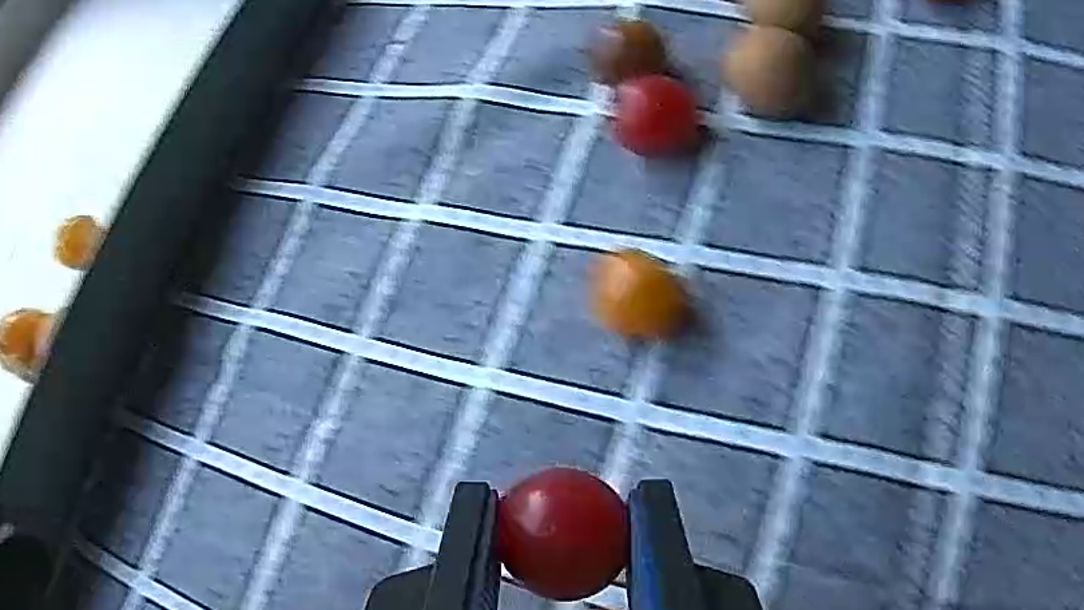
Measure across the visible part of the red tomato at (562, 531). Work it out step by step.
Actual size: about 1.9 cm
Edge pixels: (562, 467), (562, 599)
Size in pixels = 599 - 467 = 132 px
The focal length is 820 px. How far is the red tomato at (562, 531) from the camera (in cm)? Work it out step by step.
Depth = focal length * actual size / size in pixels = 820 * 1.9 / 132 = 11.8 cm
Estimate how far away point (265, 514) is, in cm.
20.4
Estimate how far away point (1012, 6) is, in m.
0.212
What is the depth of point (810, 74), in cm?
20.6
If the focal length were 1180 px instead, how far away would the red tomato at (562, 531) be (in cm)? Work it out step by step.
Depth = focal length * actual size / size in pixels = 1180 * 1.9 / 132 = 17.0 cm
